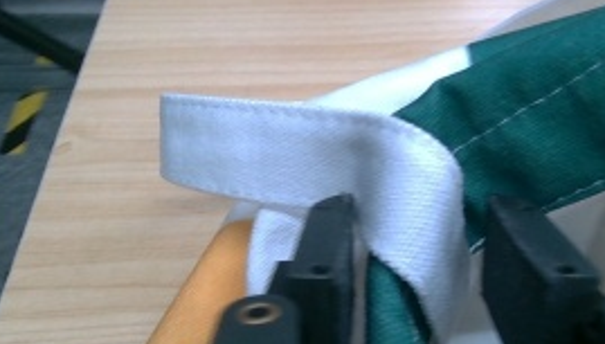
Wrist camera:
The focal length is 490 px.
Depth to point (43, 234), please. [centimeters] Round it. Say it as you would aloud.

twenty-one centimetres

Depth to point (3, 73), please. [centimeters] Round it. Say it as you would aloud.

one hundred twenty-four centimetres

Depth to point (156, 3), please. [centimeters] Round it. Say it as you would aloud.

thirty-one centimetres

